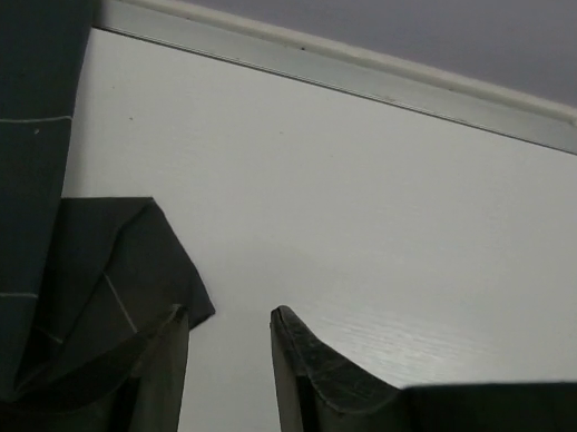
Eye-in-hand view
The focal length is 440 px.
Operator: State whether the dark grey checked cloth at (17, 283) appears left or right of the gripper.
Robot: Left, that's it.
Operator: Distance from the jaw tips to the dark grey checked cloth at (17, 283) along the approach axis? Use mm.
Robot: 51 millimetres along the approach axis.
